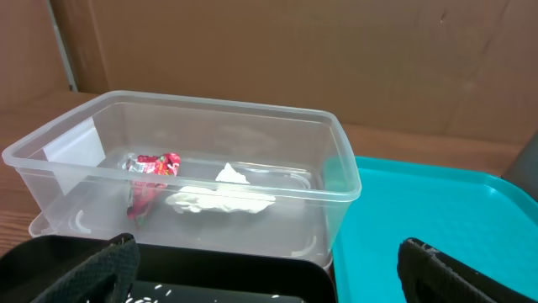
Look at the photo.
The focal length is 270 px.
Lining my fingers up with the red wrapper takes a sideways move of 165 mm left.
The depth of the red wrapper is 369 mm.
